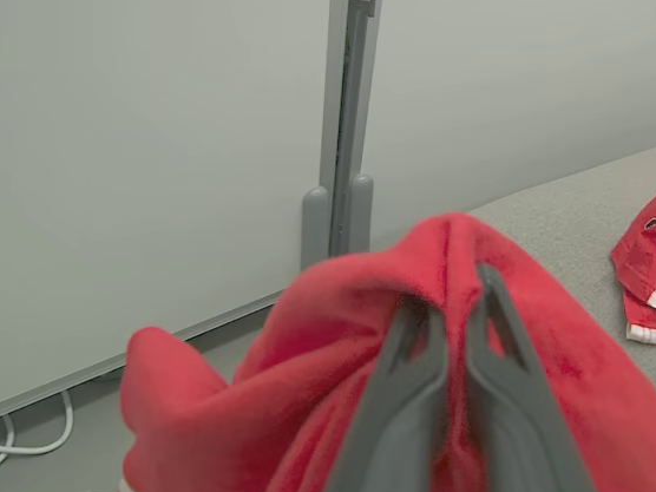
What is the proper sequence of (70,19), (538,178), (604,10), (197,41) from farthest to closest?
1. (538,178)
2. (604,10)
3. (197,41)
4. (70,19)

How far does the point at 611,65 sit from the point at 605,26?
104 mm

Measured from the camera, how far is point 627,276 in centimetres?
44.4

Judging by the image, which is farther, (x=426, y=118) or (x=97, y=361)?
(x=426, y=118)

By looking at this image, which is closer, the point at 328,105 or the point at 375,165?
the point at 328,105

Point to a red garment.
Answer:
(283, 392)

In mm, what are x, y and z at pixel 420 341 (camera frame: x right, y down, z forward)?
(14, 15, 89)

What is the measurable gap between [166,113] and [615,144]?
1.031 metres

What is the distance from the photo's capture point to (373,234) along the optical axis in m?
0.939

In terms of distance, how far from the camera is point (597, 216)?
56.2cm

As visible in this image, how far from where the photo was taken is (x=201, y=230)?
0.749 metres

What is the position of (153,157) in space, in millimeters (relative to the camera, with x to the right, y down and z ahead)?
(-177, -94, 666)

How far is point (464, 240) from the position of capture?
9.9cm

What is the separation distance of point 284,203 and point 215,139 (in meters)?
0.143

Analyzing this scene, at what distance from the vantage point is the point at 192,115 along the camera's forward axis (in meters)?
0.665

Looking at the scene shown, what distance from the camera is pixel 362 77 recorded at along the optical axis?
758 millimetres

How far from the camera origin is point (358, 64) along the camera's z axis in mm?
746

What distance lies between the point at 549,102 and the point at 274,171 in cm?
55.8
